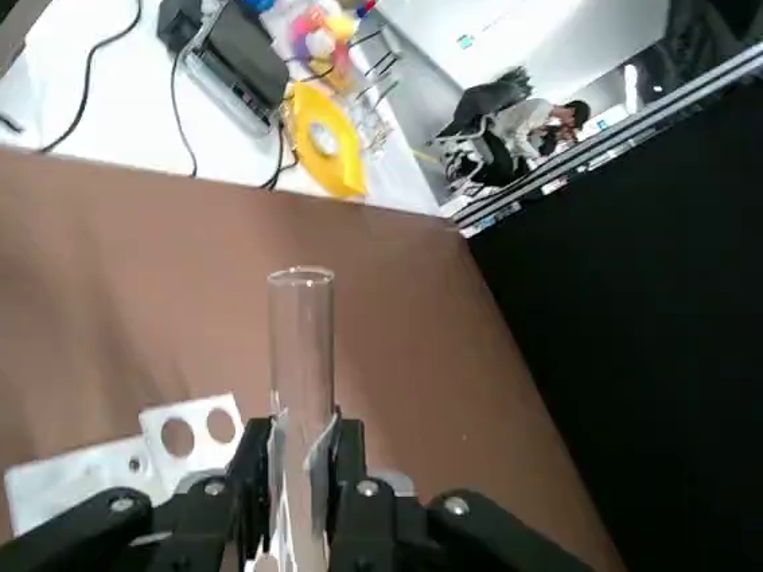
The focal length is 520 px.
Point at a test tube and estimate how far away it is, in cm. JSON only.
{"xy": [300, 291], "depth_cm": 13.7}
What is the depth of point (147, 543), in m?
0.090
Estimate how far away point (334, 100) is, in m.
0.982
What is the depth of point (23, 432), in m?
0.321
